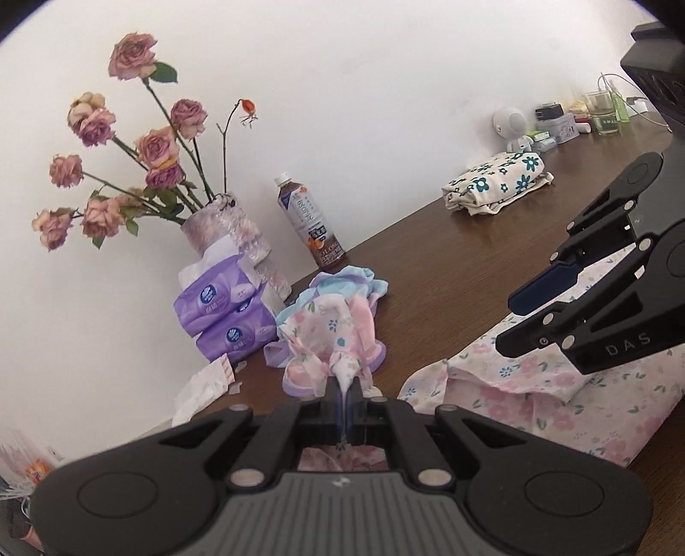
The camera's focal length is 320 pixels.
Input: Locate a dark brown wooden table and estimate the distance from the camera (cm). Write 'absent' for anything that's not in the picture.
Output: column 428, row 256, 45 cm
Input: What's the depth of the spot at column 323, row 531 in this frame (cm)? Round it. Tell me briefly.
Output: The z-distance from the camera to the spot at column 323, row 531 is 4 cm.
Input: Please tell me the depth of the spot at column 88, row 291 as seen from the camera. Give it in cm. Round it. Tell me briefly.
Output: The camera sees the spot at column 88, row 291 at a depth of 64 cm.
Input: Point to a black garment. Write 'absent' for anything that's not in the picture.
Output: absent
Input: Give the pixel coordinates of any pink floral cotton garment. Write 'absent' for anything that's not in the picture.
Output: column 556, row 385
